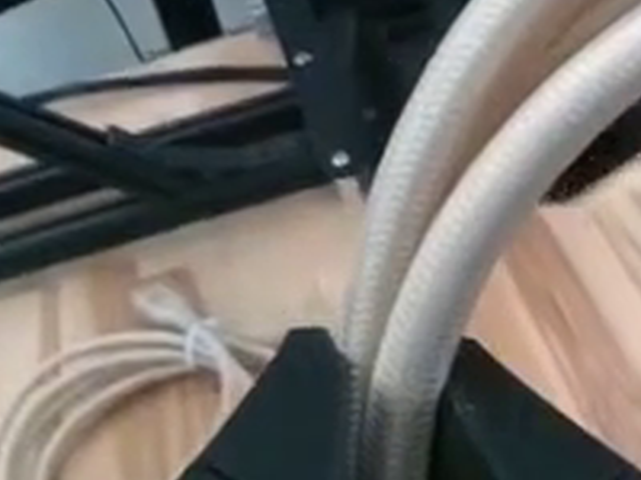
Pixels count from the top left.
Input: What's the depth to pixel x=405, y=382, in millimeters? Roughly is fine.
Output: 93
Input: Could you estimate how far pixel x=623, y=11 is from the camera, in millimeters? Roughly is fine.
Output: 97
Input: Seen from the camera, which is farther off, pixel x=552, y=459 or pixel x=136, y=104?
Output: pixel x=136, y=104
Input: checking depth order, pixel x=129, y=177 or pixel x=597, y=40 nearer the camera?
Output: pixel x=597, y=40
